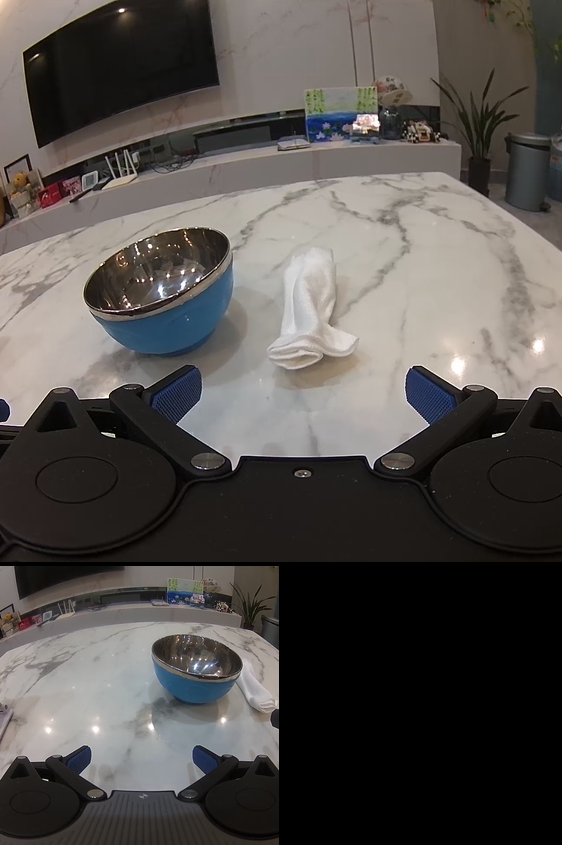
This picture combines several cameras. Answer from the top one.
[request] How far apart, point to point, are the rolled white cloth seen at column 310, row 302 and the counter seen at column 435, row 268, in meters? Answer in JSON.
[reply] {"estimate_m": 0.179}
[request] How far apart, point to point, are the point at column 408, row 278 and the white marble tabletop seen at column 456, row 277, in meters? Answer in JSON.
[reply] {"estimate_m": 0.058}
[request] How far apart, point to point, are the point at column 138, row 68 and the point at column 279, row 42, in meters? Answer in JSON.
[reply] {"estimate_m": 0.898}
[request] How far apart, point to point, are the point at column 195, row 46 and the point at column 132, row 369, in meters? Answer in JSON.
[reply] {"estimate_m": 1.961}
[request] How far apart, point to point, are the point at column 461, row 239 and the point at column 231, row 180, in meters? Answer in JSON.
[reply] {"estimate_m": 1.366}
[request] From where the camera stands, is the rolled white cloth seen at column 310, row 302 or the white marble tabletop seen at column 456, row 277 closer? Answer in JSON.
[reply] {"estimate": "rolled white cloth"}
